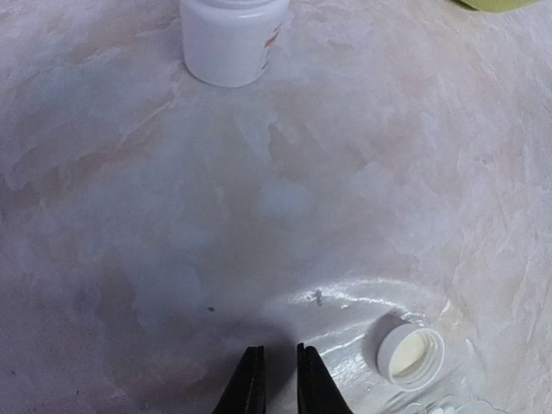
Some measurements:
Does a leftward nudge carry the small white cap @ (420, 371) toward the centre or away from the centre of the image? toward the centre
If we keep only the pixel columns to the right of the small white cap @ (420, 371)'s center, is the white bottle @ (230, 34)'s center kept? no
